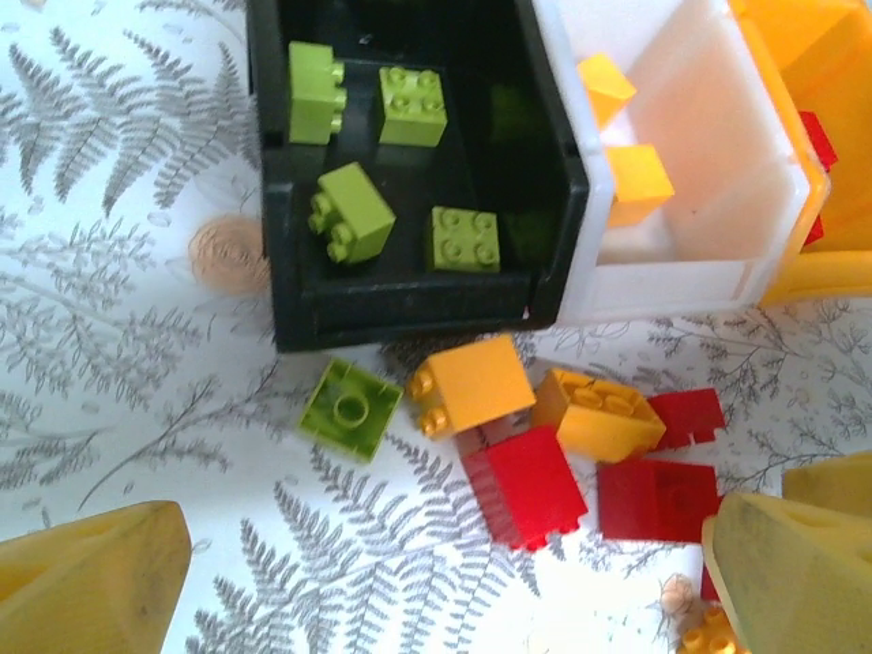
### If the picture were mirrored top-to-bottom, would the green brick located at 413,102 then sit nearer the top edge than the green lego located at 352,405?
(a) no
(b) yes
a

### If a gradient fades the image to black at its bottom edge, which of the red block located at 525,487 or the green brick located at 413,102 would be dimmed more?
(a) the green brick
(b) the red block
b

